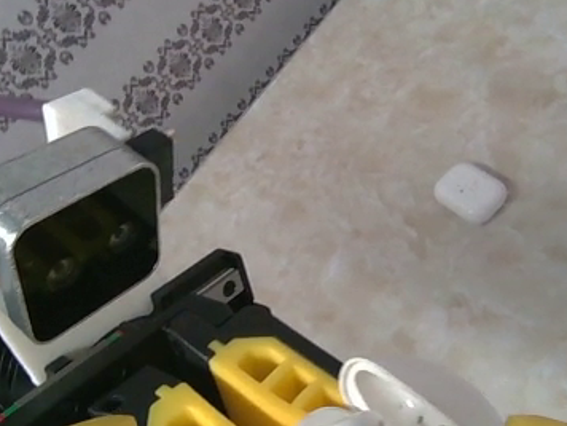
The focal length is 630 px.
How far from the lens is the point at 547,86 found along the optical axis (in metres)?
0.565

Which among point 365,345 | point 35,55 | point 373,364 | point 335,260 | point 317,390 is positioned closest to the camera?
point 373,364

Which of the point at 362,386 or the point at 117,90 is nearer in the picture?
the point at 362,386

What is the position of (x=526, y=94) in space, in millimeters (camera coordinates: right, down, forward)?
(227, -110, 573)

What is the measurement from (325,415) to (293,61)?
2.196 ft

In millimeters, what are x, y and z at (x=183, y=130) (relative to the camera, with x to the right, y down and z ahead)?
(-124, -104, 797)

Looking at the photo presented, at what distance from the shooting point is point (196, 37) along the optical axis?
0.763 metres

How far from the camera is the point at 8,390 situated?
0.728 feet

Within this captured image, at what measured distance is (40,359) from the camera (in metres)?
0.186

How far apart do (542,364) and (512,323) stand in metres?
0.039

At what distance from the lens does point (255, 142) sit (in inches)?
28.57

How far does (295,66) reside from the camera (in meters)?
0.767

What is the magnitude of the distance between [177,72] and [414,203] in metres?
0.353

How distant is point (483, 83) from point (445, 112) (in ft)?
0.154

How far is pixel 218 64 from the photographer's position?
31.36 inches

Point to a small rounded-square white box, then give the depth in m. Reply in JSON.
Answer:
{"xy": [470, 192], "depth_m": 0.523}

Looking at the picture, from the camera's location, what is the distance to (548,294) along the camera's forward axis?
1.514ft

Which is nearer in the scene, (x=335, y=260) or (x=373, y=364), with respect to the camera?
(x=373, y=364)
